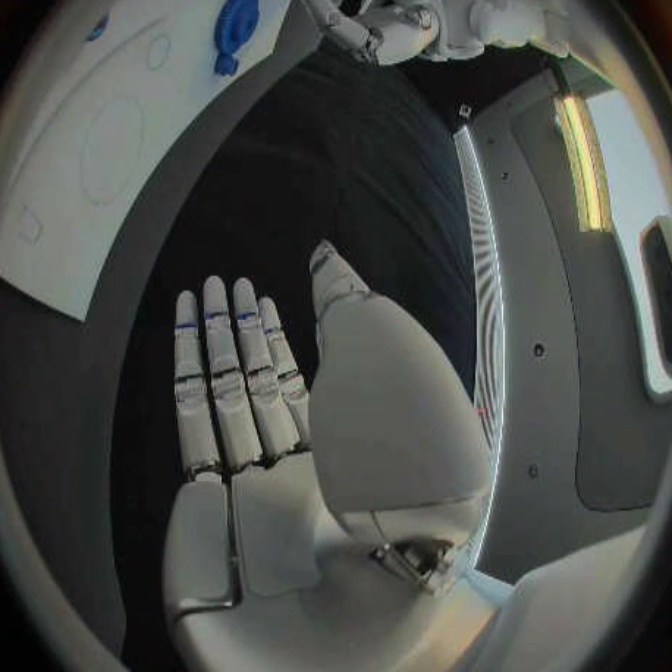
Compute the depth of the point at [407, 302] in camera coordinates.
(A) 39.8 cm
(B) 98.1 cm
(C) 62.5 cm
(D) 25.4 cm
(B) 98.1 cm
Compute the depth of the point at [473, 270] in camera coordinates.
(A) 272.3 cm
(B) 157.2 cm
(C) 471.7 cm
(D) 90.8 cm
(B) 157.2 cm
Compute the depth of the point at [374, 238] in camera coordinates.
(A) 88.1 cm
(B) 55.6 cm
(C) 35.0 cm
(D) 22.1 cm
(A) 88.1 cm
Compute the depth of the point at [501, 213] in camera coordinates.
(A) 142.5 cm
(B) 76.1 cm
(A) 142.5 cm
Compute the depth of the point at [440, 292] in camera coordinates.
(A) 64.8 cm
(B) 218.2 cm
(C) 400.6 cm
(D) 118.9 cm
(D) 118.9 cm
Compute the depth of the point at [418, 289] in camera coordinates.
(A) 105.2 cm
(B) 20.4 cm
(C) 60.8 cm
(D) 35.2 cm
(A) 105.2 cm
